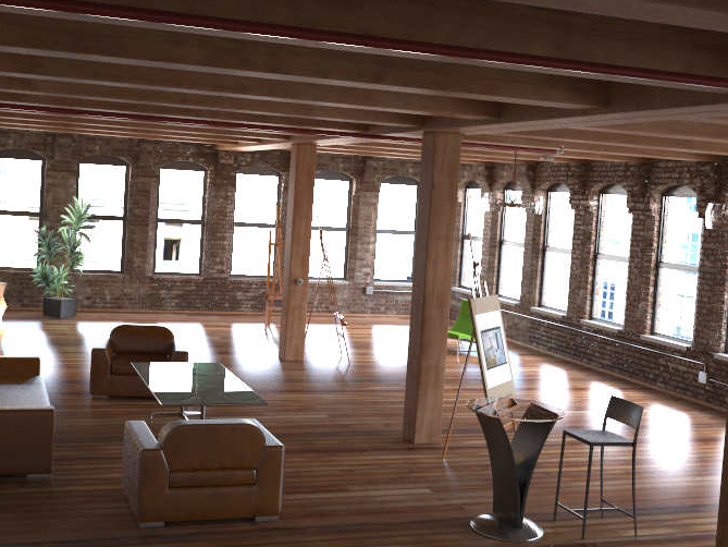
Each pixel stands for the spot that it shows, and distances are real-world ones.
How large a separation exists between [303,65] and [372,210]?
1342 cm

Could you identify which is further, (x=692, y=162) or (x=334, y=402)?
(x=692, y=162)

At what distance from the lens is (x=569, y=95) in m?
6.50

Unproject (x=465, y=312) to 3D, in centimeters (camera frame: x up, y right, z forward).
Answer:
(-63, 167, 1610)

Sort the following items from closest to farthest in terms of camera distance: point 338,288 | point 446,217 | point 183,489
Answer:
point 183,489
point 446,217
point 338,288

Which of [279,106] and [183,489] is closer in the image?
[183,489]

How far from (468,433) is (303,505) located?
3.16 metres

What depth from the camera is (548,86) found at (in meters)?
6.44

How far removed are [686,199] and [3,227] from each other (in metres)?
11.3

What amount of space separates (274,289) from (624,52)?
46.3 feet

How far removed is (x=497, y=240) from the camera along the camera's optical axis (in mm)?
17993

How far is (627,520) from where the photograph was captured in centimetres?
781

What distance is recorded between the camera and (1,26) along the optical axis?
5.14 metres

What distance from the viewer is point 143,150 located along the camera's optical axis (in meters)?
17.2

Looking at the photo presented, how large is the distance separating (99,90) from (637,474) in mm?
5996

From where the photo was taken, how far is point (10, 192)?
16.8m

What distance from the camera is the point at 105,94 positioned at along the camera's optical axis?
8.19 m

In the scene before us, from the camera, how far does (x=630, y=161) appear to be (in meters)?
13.8

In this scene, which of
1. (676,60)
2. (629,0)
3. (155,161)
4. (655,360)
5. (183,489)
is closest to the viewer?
(629,0)

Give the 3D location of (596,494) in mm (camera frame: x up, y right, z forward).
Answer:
(-1883, 1988, 8450)

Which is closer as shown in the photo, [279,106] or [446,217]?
[279,106]

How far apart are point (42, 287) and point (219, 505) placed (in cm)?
1119

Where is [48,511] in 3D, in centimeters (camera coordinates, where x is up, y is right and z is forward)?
(-172, -229, 694)
